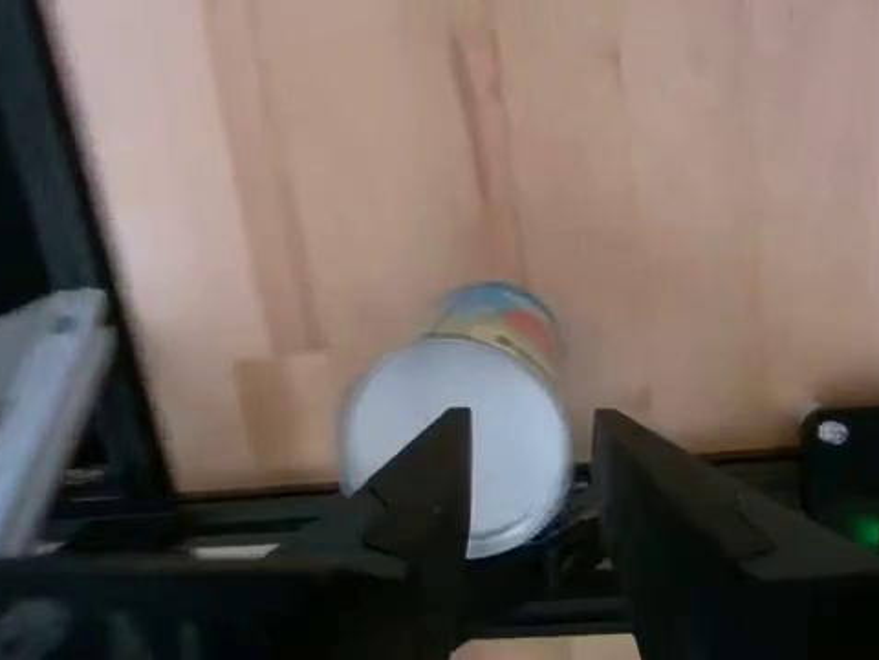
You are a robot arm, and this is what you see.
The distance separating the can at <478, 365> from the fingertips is 5.7 cm.
